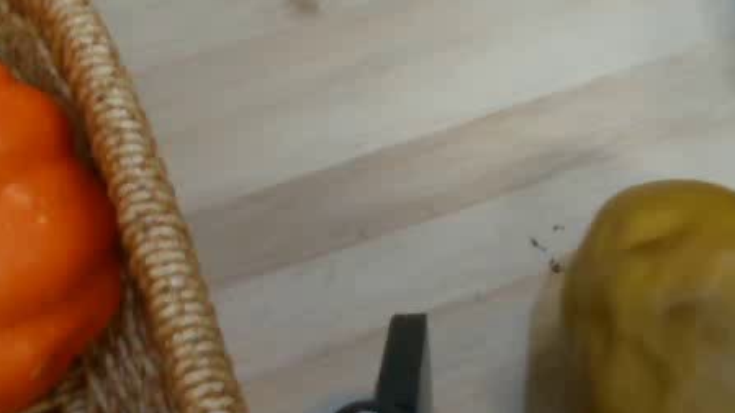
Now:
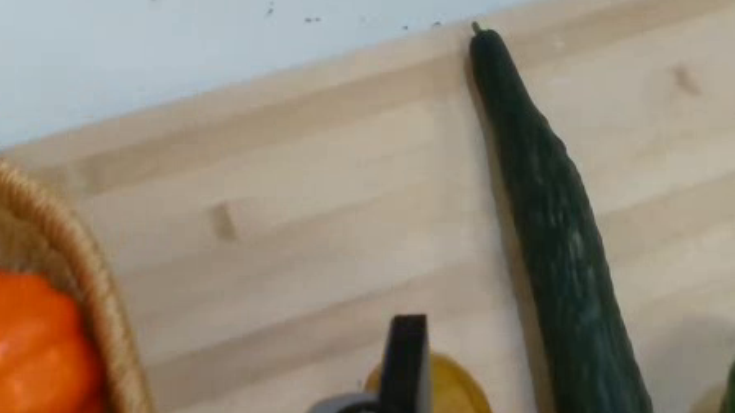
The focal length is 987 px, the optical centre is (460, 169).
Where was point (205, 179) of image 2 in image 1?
out of view
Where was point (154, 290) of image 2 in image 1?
[197, 92]
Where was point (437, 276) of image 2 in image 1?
[649, 70]
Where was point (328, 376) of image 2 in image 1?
[482, 229]
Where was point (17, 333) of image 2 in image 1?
out of view
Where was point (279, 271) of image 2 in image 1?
[392, 62]
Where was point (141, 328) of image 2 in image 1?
[179, 151]
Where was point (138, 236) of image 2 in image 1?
[166, 7]
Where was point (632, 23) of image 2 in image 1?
out of view
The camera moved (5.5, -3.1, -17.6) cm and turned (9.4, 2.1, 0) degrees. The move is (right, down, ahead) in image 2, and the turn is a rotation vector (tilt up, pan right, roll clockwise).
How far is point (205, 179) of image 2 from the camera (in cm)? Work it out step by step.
In image 1: out of view, so can't triangulate
Depth by eye: about 49.3 cm
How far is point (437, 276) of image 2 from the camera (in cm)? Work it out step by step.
In image 1: (649, 70)
Lens distortion: small
Without the rotation = (649, 70) rotated by (-9.4, -2.1, 0) degrees = (611, 232)
Disparity in x = 611 - 437 = 174 px
Pixels from centre = 611 - 460 = 151 px
Depth = (focal length * move right - pixels from centre * move ahead) / disparity = (987 * 5.5 - 151 * (-17.6)) / 174 = (5428.5 - (-2657.6)) / 174 = 8086.1 / 174 = 46.5 cm
